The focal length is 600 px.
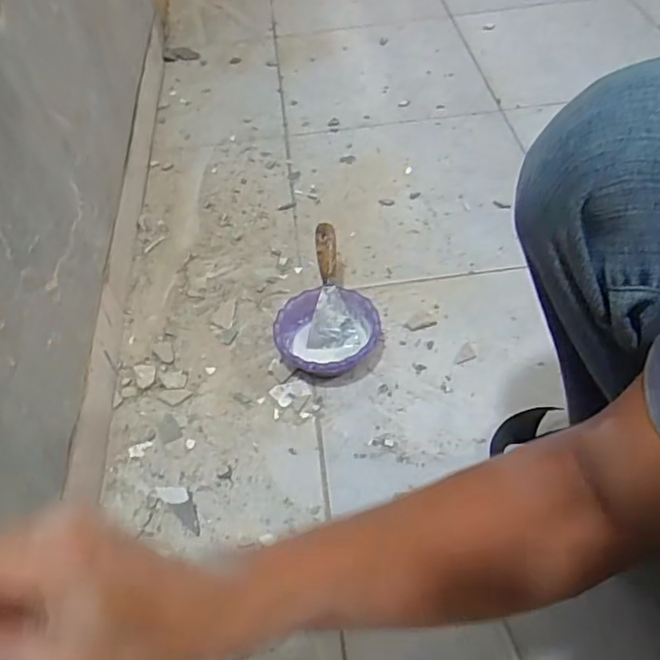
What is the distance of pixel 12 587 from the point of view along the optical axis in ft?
0.770

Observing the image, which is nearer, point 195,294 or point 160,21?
point 195,294

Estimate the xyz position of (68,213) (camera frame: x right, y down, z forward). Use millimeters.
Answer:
(-300, -133, 689)

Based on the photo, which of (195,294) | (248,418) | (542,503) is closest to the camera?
(542,503)

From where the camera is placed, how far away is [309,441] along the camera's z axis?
70.0cm

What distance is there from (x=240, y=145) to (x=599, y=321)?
2.905ft

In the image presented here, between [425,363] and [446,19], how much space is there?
0.919 meters

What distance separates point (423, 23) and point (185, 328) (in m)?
0.906

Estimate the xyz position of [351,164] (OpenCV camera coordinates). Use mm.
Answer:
(36, -284, 1032)

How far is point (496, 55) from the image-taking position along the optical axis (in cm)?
124.5

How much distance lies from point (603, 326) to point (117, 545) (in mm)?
282

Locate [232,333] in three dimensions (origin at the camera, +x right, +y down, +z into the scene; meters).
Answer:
(-0.132, 0.005, 0.816)

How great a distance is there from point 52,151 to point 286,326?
1.106 feet

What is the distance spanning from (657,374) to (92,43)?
0.864 m

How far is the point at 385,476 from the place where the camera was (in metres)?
0.669

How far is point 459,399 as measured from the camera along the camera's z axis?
2.380ft

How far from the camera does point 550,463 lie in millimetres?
342

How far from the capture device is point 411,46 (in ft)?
4.197

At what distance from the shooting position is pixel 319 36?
1352 mm

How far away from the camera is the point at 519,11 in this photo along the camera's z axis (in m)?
1.344

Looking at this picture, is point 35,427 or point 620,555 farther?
point 35,427

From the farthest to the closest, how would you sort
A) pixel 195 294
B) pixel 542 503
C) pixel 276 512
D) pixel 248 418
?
1. pixel 195 294
2. pixel 248 418
3. pixel 276 512
4. pixel 542 503

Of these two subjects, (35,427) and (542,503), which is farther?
(35,427)
